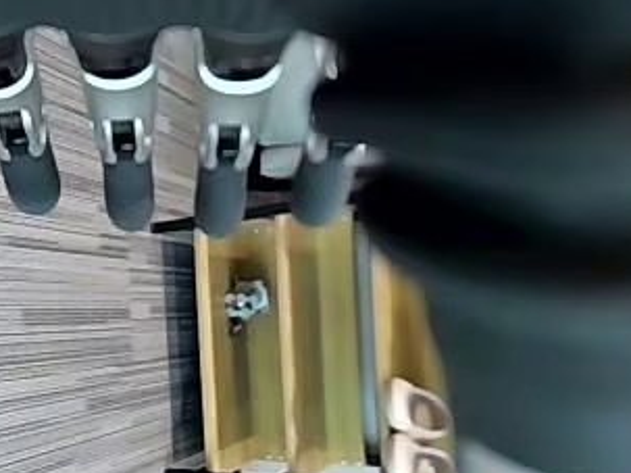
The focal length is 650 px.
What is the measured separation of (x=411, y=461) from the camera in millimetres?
1166

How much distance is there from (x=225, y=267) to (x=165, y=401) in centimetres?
31.6

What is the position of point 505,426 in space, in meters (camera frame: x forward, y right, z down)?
(0.061, 0.017, 0.018)

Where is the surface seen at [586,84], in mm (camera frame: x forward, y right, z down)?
(48, 18, -10)

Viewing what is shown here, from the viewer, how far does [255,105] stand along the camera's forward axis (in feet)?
0.419

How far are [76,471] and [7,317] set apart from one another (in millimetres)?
299

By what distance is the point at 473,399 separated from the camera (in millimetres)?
63

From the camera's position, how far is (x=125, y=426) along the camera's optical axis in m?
1.158

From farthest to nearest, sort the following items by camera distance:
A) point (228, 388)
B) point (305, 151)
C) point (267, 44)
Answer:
point (228, 388)
point (305, 151)
point (267, 44)

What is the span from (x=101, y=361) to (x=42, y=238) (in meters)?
0.253

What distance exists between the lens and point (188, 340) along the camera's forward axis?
4.641 feet

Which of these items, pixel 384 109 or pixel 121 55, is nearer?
pixel 384 109

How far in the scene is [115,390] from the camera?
114.0 centimetres

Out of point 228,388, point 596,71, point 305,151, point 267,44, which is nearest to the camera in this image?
point 596,71

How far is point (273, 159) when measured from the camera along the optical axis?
19.0 cm

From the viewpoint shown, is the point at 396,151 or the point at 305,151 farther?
the point at 305,151

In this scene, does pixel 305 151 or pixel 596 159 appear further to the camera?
pixel 305 151

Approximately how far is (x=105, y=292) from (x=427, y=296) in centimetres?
114.8

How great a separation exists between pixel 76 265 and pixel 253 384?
0.540 m

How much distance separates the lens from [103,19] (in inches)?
3.05

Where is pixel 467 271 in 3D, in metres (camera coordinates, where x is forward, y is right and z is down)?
(0.057, 0.013, 0.003)

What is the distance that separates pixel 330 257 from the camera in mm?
1412

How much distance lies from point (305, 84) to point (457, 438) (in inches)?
3.05
